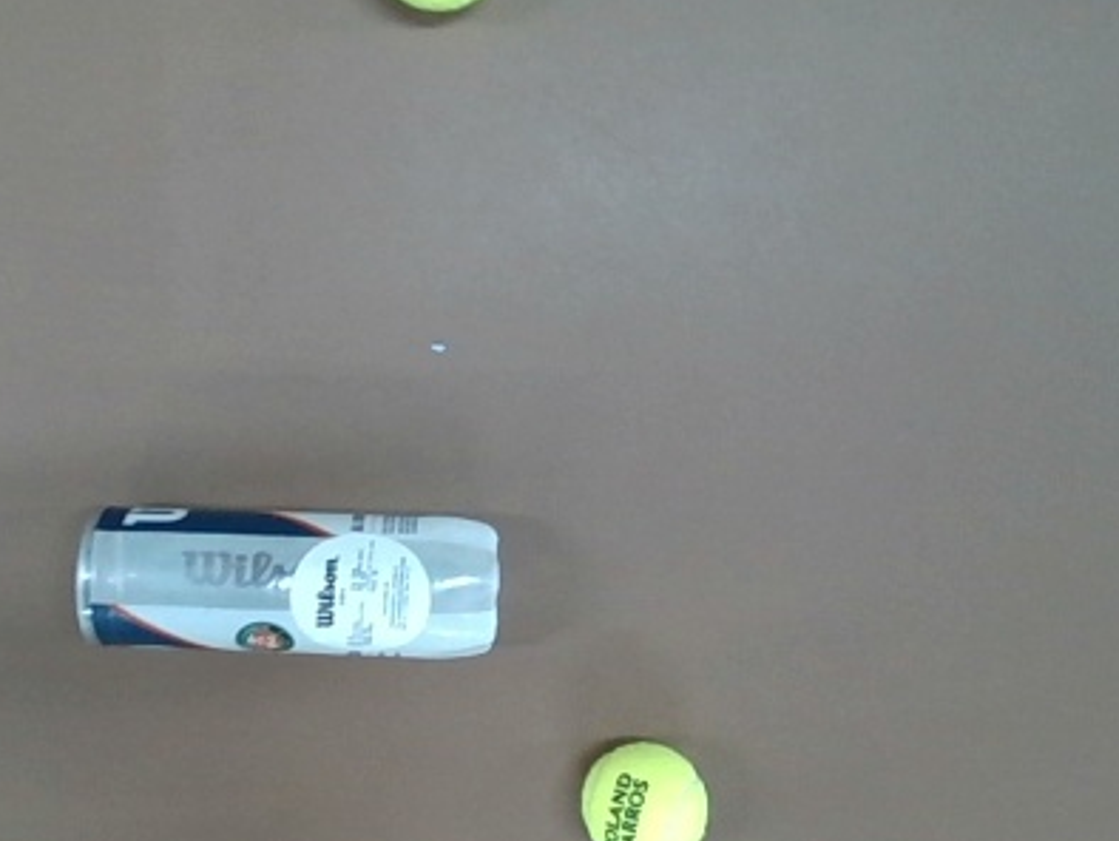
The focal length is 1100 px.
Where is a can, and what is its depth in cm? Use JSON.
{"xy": [336, 583], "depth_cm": 54.7}
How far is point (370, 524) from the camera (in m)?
0.565
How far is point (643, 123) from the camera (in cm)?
56.5
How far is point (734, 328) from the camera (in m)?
0.585
